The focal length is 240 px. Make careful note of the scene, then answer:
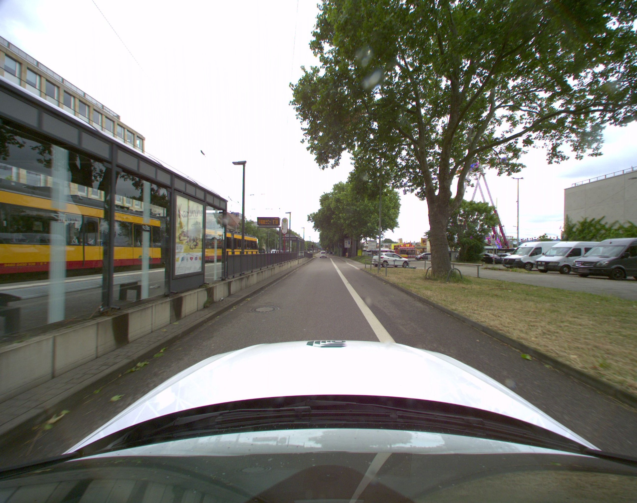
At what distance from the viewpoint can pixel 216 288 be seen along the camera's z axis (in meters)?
6.81

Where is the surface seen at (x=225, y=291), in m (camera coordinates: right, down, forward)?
(-3.04, 1.29, 7.45)

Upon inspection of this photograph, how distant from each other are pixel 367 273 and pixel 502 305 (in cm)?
1046

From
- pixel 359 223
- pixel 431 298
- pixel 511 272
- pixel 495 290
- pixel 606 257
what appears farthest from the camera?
pixel 359 223

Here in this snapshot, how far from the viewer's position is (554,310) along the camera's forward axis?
5.57 meters

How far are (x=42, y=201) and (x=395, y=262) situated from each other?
2405cm

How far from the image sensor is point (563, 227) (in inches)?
1823

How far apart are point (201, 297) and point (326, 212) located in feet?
144

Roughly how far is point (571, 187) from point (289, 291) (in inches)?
2425

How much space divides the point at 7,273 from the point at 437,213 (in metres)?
17.7

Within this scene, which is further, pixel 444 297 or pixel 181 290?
pixel 444 297

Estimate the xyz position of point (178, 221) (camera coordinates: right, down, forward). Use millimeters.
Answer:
(-3188, -629, 5242)

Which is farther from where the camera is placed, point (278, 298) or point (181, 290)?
point (278, 298)

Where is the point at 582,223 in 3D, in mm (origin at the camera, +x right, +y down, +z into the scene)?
(46590, -4760, 42782)

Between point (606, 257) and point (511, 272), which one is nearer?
point (606, 257)

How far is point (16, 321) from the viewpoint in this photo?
2598mm

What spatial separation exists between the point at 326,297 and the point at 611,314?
684 cm

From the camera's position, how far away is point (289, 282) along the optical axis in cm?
1209

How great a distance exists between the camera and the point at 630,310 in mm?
5630

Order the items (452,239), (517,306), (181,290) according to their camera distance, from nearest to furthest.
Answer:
1. (181,290)
2. (517,306)
3. (452,239)

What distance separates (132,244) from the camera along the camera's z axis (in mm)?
13659

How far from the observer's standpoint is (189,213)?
5.69 meters

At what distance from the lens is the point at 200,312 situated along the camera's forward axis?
558cm
